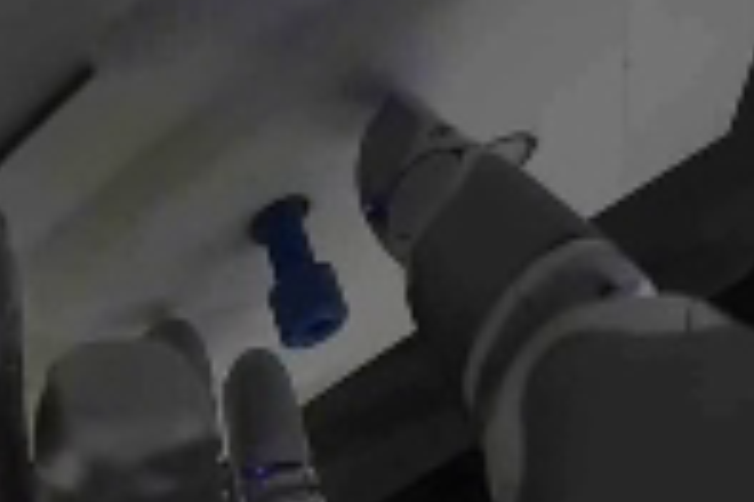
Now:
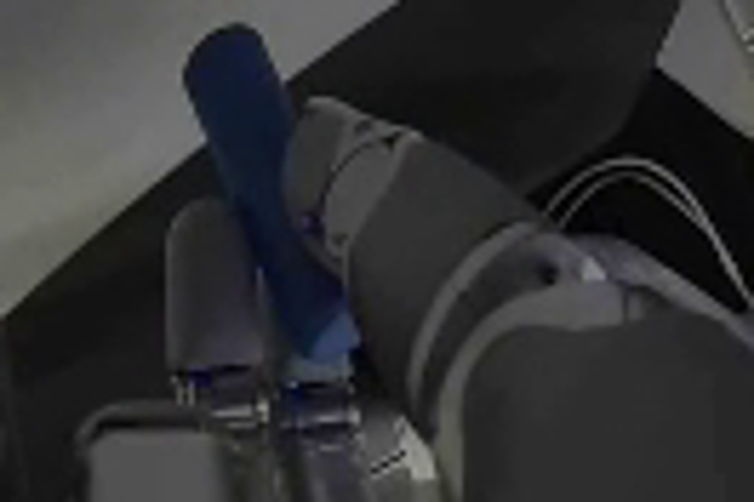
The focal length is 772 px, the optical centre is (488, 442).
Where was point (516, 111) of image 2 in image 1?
[671, 271]
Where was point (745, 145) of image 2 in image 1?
out of view
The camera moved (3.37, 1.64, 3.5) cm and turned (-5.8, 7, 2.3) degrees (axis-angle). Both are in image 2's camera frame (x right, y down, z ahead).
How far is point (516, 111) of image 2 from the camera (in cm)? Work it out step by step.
Same point in image 1: (671, 271)
Lens distortion: too large to triangulate
Estimated depth ~ 40.5 cm
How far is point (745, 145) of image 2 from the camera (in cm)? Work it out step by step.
Same point in image 1: out of view, so can't triangulate
Estimated depth ~ 135.8 cm
